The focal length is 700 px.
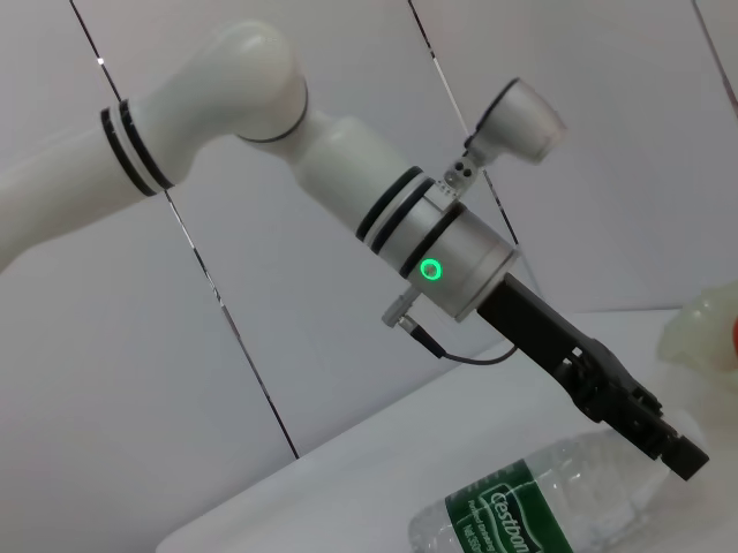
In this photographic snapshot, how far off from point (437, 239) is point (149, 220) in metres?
0.55

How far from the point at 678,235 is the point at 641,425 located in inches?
13.85

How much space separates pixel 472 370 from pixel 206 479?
36.7 centimetres

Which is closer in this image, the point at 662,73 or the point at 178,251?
the point at 662,73

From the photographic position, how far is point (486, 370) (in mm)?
887

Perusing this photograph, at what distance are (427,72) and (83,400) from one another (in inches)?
23.60

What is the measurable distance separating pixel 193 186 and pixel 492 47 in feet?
1.32

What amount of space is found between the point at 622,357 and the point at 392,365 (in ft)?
1.09

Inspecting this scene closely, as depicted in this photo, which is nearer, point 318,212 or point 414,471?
point 414,471

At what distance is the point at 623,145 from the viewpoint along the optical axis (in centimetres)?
73.3

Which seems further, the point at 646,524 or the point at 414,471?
the point at 414,471

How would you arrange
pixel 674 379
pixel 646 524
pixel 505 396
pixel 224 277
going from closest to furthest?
1. pixel 646 524
2. pixel 674 379
3. pixel 505 396
4. pixel 224 277

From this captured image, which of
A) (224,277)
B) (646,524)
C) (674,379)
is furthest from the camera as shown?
(224,277)

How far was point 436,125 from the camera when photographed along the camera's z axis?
0.94 metres

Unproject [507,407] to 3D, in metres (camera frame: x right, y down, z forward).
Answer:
(0.136, 0.134, 0.725)

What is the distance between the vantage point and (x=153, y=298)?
0.87m

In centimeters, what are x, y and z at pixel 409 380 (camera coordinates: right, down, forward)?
(4.5, 14.0, 95.0)

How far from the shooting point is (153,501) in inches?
34.49

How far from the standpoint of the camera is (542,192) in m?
0.88

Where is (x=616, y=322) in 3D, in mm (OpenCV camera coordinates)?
(280, 52, 822)

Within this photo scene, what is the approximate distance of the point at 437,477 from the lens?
0.64m

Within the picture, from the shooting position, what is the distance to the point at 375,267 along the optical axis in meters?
0.93

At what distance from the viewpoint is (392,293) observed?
93.9 centimetres
